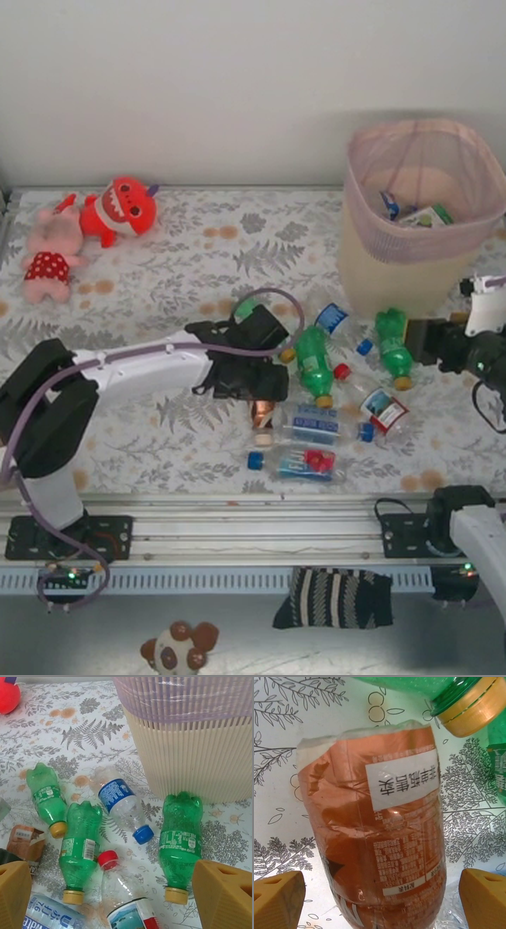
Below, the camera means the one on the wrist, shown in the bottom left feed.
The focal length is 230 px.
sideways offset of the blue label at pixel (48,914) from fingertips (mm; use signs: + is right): -85
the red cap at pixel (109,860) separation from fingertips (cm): 27.1
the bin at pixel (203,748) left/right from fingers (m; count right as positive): 0.106
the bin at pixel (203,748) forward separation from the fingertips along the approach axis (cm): 18.8
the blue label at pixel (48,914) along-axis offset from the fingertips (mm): 135
